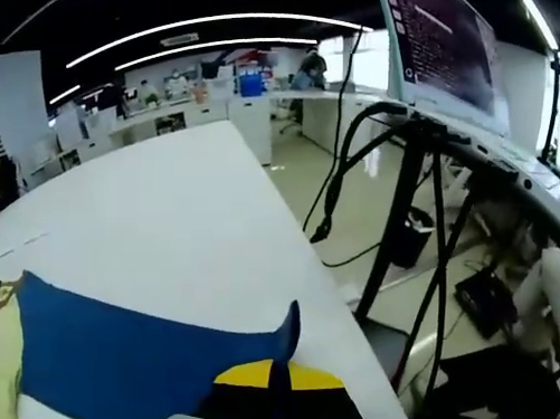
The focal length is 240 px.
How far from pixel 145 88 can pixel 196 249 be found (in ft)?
18.035

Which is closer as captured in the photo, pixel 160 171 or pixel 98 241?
pixel 98 241

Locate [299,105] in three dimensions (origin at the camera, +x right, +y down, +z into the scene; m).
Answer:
(0.292, -1.615, 3.408)

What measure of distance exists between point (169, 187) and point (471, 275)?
1.698 m

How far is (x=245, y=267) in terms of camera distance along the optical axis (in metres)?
0.218

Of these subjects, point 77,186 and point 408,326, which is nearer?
point 77,186

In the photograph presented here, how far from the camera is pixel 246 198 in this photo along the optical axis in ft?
1.086

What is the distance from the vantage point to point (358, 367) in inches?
5.33

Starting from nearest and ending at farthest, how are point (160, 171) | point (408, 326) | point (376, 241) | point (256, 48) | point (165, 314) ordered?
point (165, 314) → point (160, 171) → point (408, 326) → point (376, 241) → point (256, 48)

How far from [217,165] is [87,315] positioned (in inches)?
13.65

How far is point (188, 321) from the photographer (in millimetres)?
166

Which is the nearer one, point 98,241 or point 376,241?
point 98,241

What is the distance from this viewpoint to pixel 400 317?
3.137ft

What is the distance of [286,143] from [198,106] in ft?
4.695

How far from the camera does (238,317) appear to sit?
0.169 metres

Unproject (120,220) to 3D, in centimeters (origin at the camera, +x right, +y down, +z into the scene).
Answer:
(-24.3, 0.7, 30.4)

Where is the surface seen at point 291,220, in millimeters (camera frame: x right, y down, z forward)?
(13, 13, 285)

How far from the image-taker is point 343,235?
5.033ft

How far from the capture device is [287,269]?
0.216 meters

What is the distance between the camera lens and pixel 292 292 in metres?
0.194

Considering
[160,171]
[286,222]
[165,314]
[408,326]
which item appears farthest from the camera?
[408,326]

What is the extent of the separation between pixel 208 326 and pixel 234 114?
218.3 centimetres
